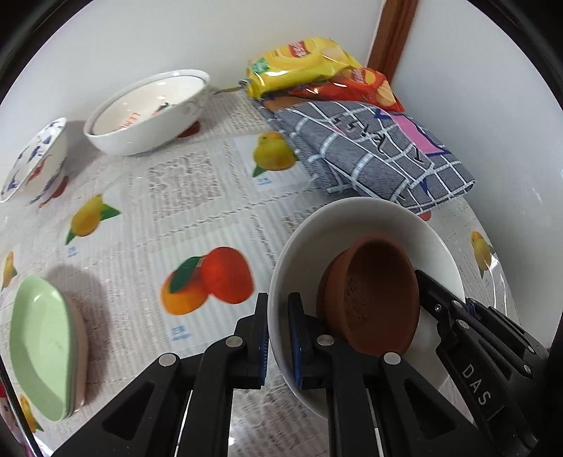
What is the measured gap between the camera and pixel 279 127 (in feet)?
0.84

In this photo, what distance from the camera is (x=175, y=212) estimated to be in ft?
0.66

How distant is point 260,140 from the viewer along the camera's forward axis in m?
0.25

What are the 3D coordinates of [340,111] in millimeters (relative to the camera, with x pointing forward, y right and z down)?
(237, 82, -176)

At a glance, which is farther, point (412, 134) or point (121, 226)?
point (412, 134)

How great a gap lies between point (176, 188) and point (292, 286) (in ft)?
0.59

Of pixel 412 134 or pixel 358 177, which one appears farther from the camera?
pixel 412 134

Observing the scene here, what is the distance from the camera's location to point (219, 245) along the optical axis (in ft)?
0.63

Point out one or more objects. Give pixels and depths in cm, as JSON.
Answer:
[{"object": "fruit-print tablecloth", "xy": [197, 197], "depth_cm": 21.2}, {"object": "terracotta bowl", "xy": [373, 295], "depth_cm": 12.3}]

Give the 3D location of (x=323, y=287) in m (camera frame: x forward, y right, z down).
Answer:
(0.102, 0.022, 0.020)

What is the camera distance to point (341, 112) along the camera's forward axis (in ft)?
0.78

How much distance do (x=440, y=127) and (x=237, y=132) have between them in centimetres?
44.7

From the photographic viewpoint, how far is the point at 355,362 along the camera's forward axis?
64mm

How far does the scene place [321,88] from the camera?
0.29 metres

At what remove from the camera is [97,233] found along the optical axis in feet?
0.59

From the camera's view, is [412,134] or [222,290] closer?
[222,290]

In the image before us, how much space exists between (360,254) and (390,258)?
0.02 metres

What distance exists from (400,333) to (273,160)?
0.22 metres
